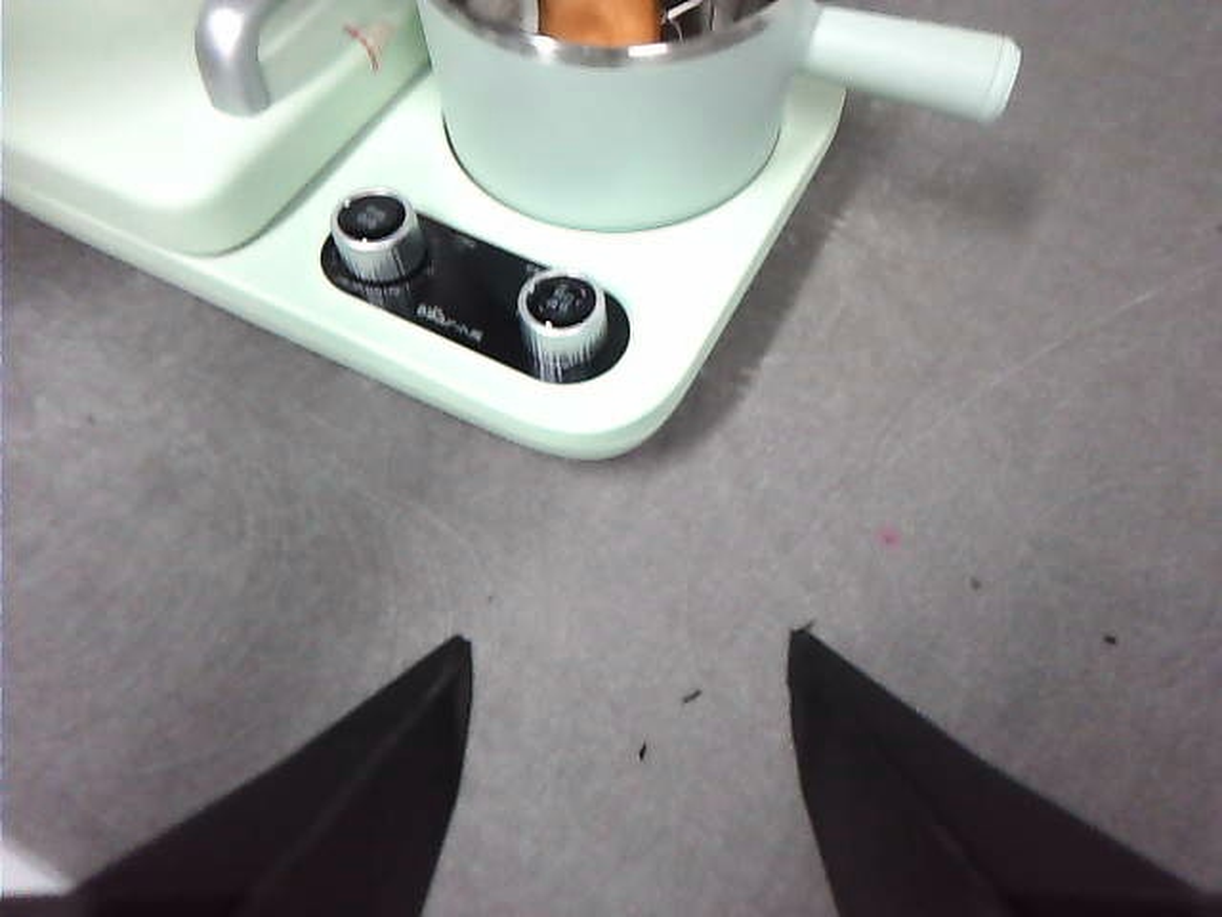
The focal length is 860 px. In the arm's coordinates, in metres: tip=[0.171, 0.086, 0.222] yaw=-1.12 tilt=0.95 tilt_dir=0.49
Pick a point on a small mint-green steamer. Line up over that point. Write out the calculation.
Small mint-green steamer: pixel (592, 138)
Going straight down, the gripper lands at: (653, 871)
Gap right in the picture ≈ -0.017 m
Gap up in the picture ≈ 0.233 m
Picture right, in the arm's axes = (cos(yaw), sin(yaw)) = (cos(-1.12), sin(-1.12)) = (0.436, -0.900)
Picture up, in the arm's axes = (-sin(yaw), cos(yaw)) = (0.900, 0.436)
Move = gap right · picture right + gap up · picture up = -0.017 · (0.436, -0.900) + 0.233 · (0.900, 0.436) = (0.202, 0.117) m
Target = tip + move = (0.171, 0.086) + (0.202, 0.117) = (0.373, 0.203) m
Distance to move = √(0.202² + 0.117²) = 0.233 m
Already lined up (within 0.02 m)? 0.233 ≥ 0.02, so no
